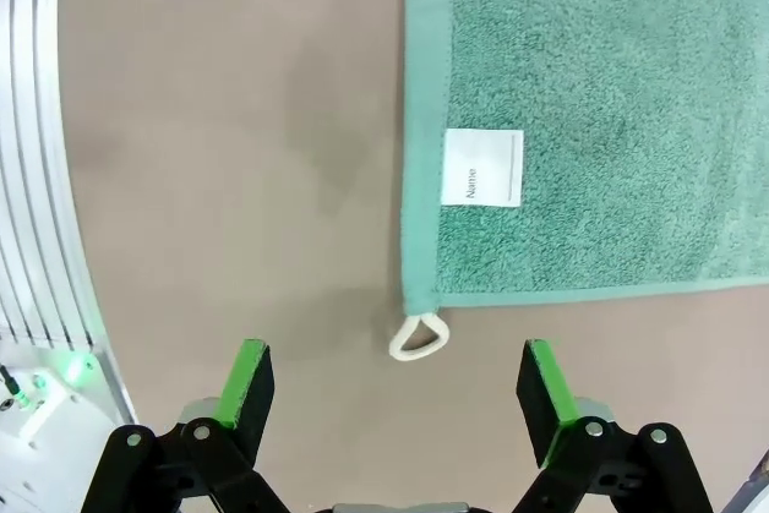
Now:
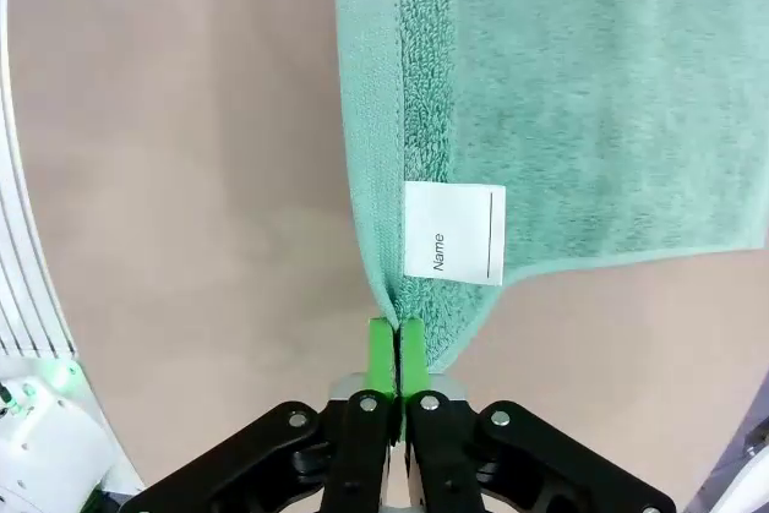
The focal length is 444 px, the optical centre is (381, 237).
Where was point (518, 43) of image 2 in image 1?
[652, 58]
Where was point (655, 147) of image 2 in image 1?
[751, 177]
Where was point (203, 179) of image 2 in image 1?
[302, 168]
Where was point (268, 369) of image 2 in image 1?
[344, 387]
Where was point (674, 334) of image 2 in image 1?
[735, 362]
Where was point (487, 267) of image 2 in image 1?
moved
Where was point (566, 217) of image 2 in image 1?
[671, 241]
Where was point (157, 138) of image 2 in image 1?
[248, 115]
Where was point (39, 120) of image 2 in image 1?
[94, 80]
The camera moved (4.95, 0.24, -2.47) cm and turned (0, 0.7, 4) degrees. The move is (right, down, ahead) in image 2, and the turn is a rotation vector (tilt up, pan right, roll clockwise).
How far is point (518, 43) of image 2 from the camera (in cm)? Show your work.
Match in image 1: (652, 58)
Lens distortion: too large to triangulate
Estimated depth ≈ 18.8 cm
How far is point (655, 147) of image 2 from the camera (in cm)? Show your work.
Match in image 1: (751, 177)
Lens distortion: too large to triangulate
Estimated depth ≈ 21.4 cm
